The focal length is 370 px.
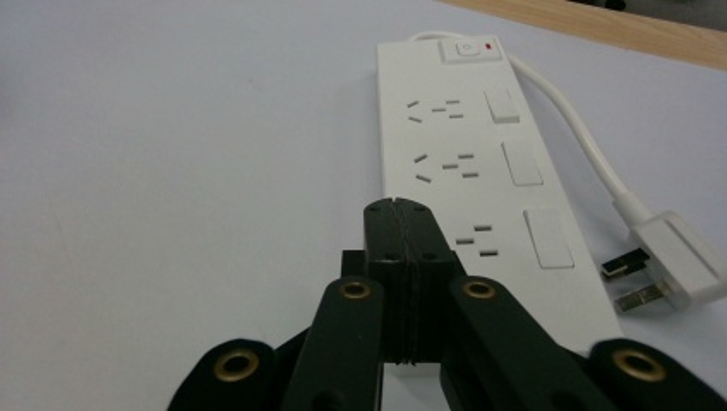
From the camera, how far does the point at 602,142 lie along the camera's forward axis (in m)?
0.226

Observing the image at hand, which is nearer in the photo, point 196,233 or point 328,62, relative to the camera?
point 196,233

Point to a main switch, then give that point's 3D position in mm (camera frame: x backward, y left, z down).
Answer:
(468, 48), at (-247, -71, -104)

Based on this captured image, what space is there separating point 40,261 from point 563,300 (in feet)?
0.871

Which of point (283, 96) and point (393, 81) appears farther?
point (283, 96)

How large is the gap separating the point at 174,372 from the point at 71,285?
8.3 centimetres

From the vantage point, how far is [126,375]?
0.543 feet

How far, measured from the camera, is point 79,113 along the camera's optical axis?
285mm

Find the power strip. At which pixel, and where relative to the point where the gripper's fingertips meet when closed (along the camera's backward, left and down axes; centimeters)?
(479,180), offset (-7.1, -4.8, -1.9)

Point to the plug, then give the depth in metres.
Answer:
[672, 261], 0.145 metres

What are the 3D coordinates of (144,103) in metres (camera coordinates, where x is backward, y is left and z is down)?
(-0.287, 0.169, -0.079)

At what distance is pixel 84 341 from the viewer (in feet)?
0.579

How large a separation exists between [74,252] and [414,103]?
212mm

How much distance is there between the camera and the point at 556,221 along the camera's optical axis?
16.6 cm

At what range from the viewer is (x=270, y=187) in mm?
225

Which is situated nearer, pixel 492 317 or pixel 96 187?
pixel 492 317

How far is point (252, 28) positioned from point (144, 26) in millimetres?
115

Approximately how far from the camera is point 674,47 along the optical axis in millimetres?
312

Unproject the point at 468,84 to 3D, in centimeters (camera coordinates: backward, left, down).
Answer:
(-22.9, -6.5, -7.4)

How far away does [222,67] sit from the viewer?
0.307 meters
